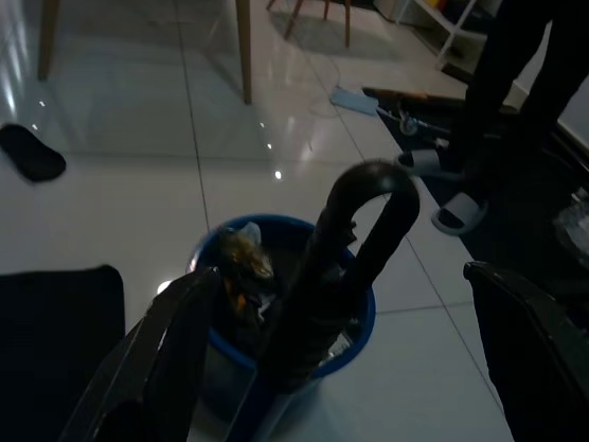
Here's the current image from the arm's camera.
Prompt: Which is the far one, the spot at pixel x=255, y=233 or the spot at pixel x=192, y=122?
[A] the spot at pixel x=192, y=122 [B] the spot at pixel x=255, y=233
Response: A

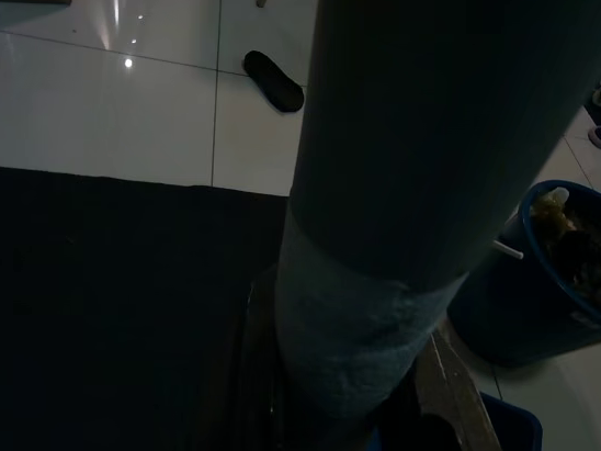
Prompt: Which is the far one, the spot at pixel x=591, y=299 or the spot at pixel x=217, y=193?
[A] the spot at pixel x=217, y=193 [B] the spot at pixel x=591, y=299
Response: A

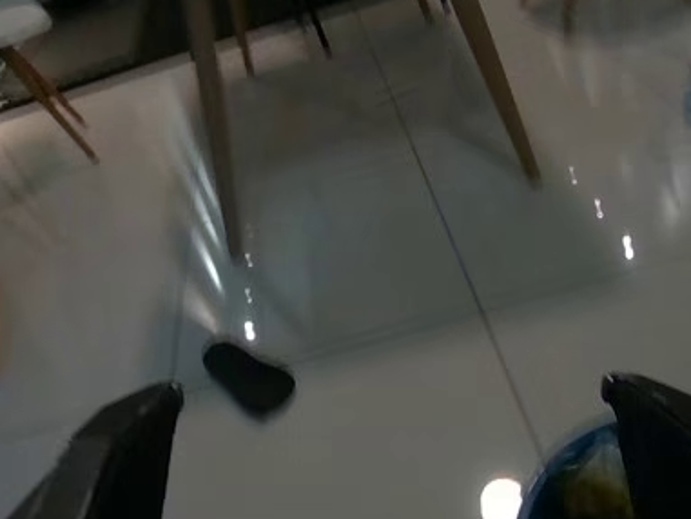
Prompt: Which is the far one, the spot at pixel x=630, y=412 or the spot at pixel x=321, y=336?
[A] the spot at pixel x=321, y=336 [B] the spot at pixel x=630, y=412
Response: A

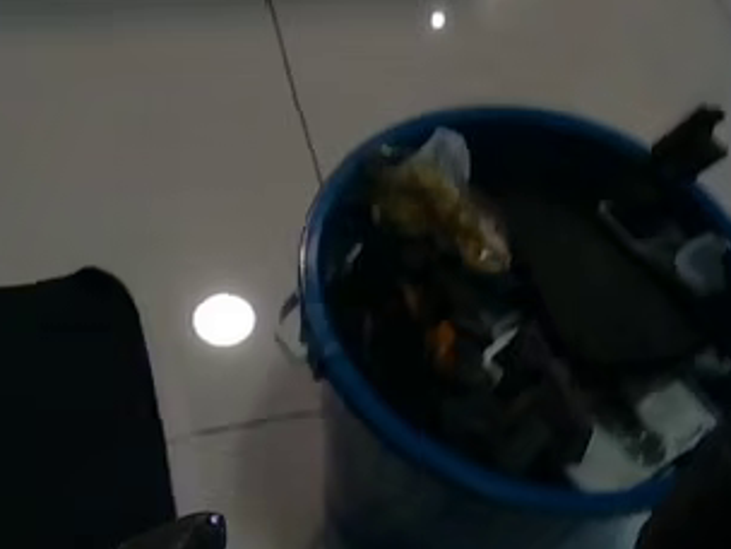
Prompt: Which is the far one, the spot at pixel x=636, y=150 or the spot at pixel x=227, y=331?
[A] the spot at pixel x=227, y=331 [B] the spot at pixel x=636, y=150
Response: A

